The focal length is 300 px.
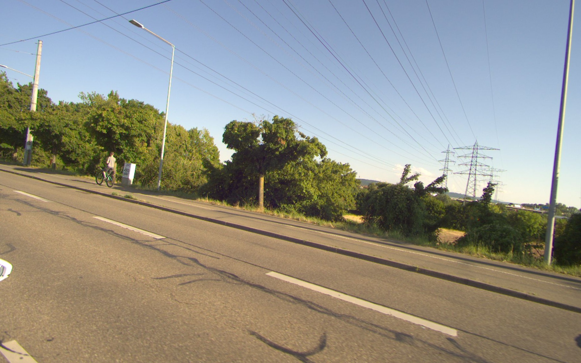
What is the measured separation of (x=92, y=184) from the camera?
17637mm

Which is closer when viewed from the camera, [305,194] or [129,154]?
[305,194]

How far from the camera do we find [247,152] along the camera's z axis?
14.7 m

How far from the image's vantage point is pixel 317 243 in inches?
328

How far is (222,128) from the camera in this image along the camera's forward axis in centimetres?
1537

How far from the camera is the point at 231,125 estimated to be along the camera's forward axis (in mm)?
14829

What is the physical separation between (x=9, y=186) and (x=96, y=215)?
7923mm

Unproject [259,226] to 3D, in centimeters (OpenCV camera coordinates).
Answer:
(-107, 117, 999)

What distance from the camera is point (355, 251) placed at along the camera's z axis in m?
7.81

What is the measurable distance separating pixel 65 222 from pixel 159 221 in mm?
2495

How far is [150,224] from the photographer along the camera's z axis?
8.36 m

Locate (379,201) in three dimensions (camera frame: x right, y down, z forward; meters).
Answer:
(4.07, 0.53, 13.94)

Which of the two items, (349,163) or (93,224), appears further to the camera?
(349,163)

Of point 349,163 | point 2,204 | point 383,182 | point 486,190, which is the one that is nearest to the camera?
point 2,204

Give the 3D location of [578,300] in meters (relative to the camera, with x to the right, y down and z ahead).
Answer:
(5.71, 2.12, 5.95)

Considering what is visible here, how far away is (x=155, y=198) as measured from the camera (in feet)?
47.7

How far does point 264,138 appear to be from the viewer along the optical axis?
514 inches

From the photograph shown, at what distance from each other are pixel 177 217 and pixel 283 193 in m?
6.44

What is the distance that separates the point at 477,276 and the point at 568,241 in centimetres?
1113

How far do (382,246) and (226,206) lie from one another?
7944mm

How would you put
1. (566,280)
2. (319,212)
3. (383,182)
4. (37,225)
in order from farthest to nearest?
(319,212) → (383,182) → (566,280) → (37,225)

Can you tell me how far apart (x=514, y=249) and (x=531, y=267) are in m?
3.21
